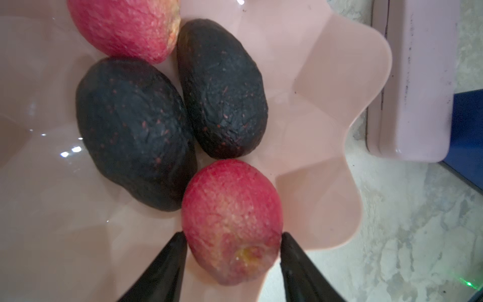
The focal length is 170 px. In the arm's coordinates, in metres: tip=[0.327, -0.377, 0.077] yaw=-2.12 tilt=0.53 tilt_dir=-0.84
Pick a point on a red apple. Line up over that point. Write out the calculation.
Red apple: at (232, 218)
Spot straight below the gripper: (231, 243)
Offset right in the image ≈ -0.003 m
Offset up in the image ≈ 0.020 m
Image right, in the arm's axes = (cos(yaw), sin(yaw)) = (cos(-2.12), sin(-2.12)) = (-0.522, -0.853)
Image up, in the arm's axes = (-sin(yaw), cos(yaw)) = (0.853, -0.522)
Move = offset right · image right + offset up · image up = -0.003 · (-0.522, -0.853) + 0.020 · (0.853, -0.522) = (0.019, -0.008) m
Target = tip + move = (0.327, -0.377) + (0.019, -0.008) = (0.346, -0.385) m
Length of the move = √(0.019² + (-0.008)²) = 0.021 m
Lined up before the move (within 0.02 m)? 0.021 ≥ 0.02, so no
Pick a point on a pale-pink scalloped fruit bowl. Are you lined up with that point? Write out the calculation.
Pale-pink scalloped fruit bowl: at (83, 238)
Spot straight below the gripper: (231, 243)
Offset right in the image ≈ -0.087 m
Offset up in the image ≈ -0.001 m
Image right, in the arm's axes = (cos(yaw), sin(yaw)) = (cos(-2.12), sin(-2.12)) = (-0.522, -0.853)
Image up, in the arm's axes = (-sin(yaw), cos(yaw)) = (0.853, -0.522)
Move = offset right · image right + offset up · image up = -0.087 · (-0.522, -0.853) + (-0.001) · (0.853, -0.522) = (0.045, 0.075) m
Target = tip + move = (0.327, -0.377) + (0.045, 0.075) = (0.372, -0.302) m
Length of the move = √(0.045² + 0.075²) = 0.087 m
Lined up (within 0.02 m)? 0.087 ≥ 0.02, so no
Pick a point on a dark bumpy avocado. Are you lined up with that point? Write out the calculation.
Dark bumpy avocado: at (133, 122)
Spot straight below the gripper: (231, 243)
Offset right in the image ≈ -0.049 m
Offset up in the image ≈ 0.061 m
Image right, in the arm's axes = (cos(yaw), sin(yaw)) = (cos(-2.12), sin(-2.12)) = (-0.522, -0.853)
Image up, in the arm's axes = (-sin(yaw), cos(yaw)) = (0.853, -0.522)
Move = offset right · image right + offset up · image up = -0.049 · (-0.522, -0.853) + 0.061 · (0.853, -0.522) = (0.078, 0.010) m
Target = tip + move = (0.327, -0.377) + (0.078, 0.010) = (0.405, -0.367) m
Length of the move = √(0.078² + 0.010²) = 0.079 m
Lined up (within 0.02 m)? 0.079 ≥ 0.02, so no
